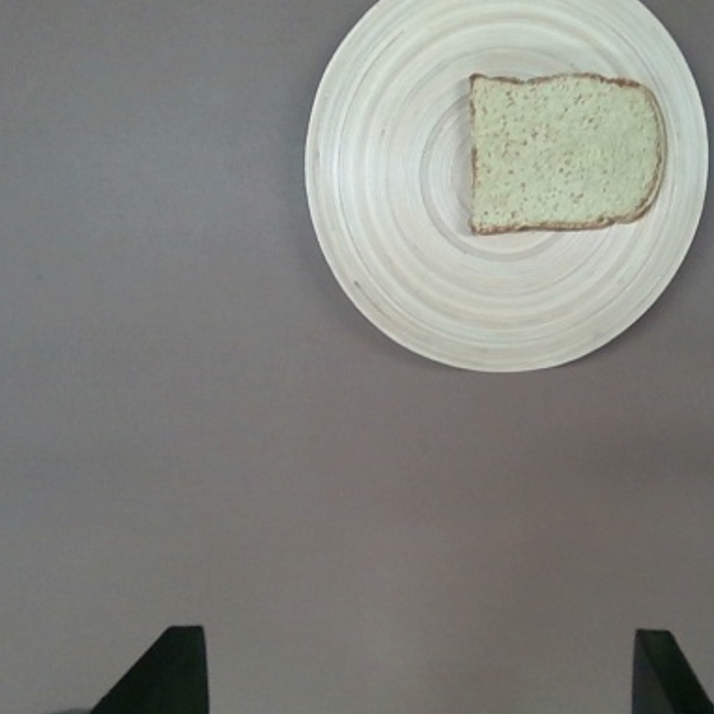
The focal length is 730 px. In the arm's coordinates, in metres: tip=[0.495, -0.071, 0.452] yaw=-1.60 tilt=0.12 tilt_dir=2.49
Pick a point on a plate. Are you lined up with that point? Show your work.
Plate: at (520, 301)
Where the gripper would land: (491, 373)
Offset right in the image ≈ 0.025 m
Offset up in the image ≈ 0.061 m
Image right, in the arm's axes = (cos(yaw), sin(yaw)) = (cos(-1.60), sin(-1.60)) = (-0.029, -1.000)
Image up, in the arm's axes = (-sin(yaw), cos(yaw)) = (1.000, -0.029)
Move = offset right × image right + offset up × image up = 0.025 × (-0.029, -1.000) + 0.061 × (1.000, -0.029) = (0.060, -0.027) m
New position = tip + move = (0.495, -0.071) + (0.060, -0.027) = (0.555, -0.098) m
Length of the move = √(0.060² + (-0.027)²) = 0.066 m
Lined up (within 0.02 m)? 0.066 ≥ 0.02, so no
